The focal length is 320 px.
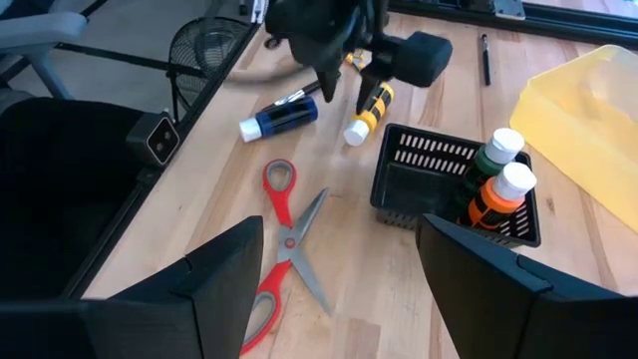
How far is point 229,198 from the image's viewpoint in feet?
1.19

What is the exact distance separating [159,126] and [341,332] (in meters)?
0.28

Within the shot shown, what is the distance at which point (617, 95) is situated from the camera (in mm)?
465

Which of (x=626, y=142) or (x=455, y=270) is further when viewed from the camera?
(x=626, y=142)

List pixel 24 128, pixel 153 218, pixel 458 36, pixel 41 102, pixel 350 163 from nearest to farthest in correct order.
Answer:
1. pixel 153 218
2. pixel 350 163
3. pixel 458 36
4. pixel 24 128
5. pixel 41 102

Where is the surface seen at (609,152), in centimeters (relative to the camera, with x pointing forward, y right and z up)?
(33.7, 30.7, 2.7)

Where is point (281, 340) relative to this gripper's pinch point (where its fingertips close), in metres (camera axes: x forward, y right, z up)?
(0.173, -0.041, -0.123)

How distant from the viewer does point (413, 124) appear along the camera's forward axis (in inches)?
17.19

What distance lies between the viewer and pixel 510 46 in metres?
0.55

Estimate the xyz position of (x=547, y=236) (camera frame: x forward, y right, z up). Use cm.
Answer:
(34.7, 24.9, -6.3)

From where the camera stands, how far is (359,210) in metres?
0.36

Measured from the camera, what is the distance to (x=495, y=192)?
11.03 inches

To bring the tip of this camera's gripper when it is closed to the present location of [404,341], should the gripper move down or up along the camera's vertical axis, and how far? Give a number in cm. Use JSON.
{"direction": "down", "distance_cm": 12.5}

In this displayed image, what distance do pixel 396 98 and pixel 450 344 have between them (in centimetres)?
31.8

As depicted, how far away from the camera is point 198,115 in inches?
17.08

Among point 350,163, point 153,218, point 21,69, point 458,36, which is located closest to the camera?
point 153,218

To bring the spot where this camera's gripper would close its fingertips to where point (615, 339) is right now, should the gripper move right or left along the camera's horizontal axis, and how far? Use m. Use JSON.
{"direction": "right", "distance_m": 0.032}

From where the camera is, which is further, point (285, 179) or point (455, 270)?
point (285, 179)

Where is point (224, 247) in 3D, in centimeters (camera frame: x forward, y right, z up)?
(8.0, -2.3, -1.7)

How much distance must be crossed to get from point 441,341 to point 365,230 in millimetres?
122

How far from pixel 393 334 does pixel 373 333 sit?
18mm

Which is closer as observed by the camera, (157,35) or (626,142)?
(626,142)

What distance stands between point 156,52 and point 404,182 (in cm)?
197.8

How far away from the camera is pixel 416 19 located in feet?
1.93

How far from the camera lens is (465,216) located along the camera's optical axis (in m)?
0.33

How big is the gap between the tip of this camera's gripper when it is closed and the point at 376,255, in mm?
234

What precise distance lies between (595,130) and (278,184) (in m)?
0.43
